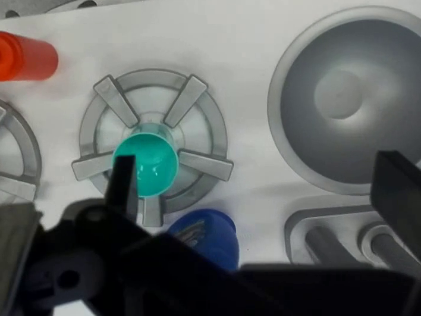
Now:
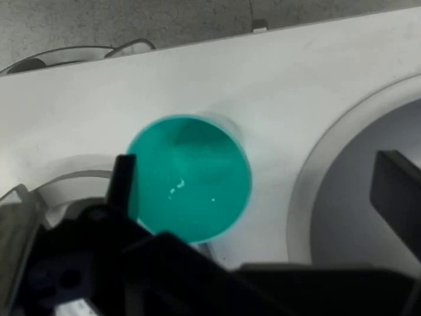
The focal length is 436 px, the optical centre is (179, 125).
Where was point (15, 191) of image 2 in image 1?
[108, 77]
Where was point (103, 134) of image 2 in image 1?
[156, 46]
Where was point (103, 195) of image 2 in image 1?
[159, 82]
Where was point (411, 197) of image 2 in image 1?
on the gripper
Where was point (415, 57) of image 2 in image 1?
[339, 2]
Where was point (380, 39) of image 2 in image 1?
out of view
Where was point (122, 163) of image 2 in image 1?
on the gripper
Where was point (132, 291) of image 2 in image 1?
on the gripper
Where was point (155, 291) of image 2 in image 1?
on the gripper
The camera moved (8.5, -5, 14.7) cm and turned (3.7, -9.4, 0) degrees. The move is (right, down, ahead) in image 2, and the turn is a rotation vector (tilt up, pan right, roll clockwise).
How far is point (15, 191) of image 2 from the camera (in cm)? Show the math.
Same point in image 1: (108, 77)
Lens distortion: small
Corrected for the turn = (108, 77) rotated by (-3.7, 9.4, 0) degrees = (180, 106)
Parallax in x = 180 - 15 = 165 px
Pixels from centre = 180 - 179 = 1 px
Depth = (focal length * move right - pixels from centre * move ahead) / parallax = (436 * 8.5 - 1 * 14.7) / 165 = (3706 - 14.7) / 165 = 3691.3 / 165 = 22.4 cm
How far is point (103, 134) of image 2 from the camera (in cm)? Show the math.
Same point in image 1: (156, 46)
Lens distortion: small
Corrected for the turn = (156, 46) rotated by (-3.7, 9.4, 0) degrees = (228, 75)
Parallax in x = 228 - 103 = 125 px
Pixels from centre = 228 - 179 = 49 px
Depth = (focal length * move right - pixels from centre * move ahead) / parallax = (436 * 8.5 - 49 * 14.7) / 125 = (3706 - 720.3) / 125 = 2985.7 / 125 = 23.9 cm
